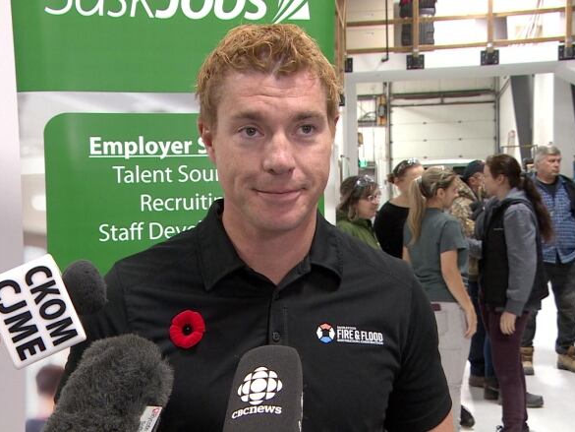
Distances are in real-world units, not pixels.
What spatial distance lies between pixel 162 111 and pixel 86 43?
0.31 m

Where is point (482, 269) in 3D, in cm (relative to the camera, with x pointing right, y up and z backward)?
(120, -33, -373)

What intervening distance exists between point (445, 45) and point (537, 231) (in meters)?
7.36

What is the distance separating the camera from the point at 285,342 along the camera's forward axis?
104 cm

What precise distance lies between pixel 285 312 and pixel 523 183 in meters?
3.18

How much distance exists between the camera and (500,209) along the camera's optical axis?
364 centimetres

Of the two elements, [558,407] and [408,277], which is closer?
[408,277]

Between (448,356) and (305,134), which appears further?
(448,356)

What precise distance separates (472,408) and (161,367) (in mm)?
4194

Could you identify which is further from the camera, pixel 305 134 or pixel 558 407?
pixel 558 407

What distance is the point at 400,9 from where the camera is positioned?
1078cm

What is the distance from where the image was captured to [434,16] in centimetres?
1061

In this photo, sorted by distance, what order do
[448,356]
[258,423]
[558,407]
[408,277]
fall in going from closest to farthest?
1. [258,423]
2. [408,277]
3. [448,356]
4. [558,407]

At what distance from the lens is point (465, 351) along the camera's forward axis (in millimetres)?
3517

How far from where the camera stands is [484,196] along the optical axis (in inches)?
240

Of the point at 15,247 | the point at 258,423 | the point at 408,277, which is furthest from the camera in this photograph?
the point at 15,247

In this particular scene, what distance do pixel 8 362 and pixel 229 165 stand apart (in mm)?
1140

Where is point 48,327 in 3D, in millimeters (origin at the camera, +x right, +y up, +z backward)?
(-298, -139, -721)

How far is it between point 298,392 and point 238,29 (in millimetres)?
696

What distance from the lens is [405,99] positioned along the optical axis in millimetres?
19148

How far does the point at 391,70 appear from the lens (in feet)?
34.2

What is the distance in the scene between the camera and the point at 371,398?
107 centimetres

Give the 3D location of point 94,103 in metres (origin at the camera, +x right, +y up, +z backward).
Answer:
(-0.60, 0.35, -1.82)
